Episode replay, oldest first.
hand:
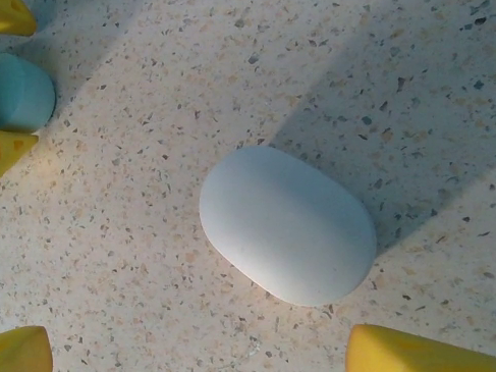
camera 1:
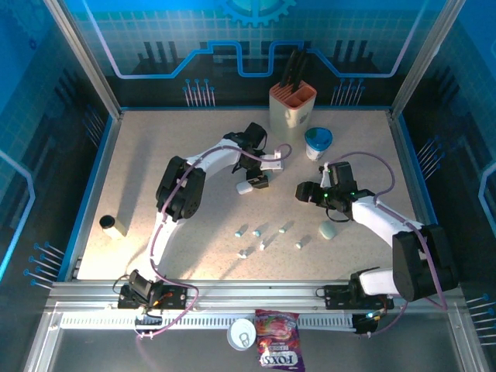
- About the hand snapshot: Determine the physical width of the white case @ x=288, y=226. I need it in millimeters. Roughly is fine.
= 40
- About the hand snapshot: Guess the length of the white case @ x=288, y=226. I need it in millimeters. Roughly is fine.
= 58
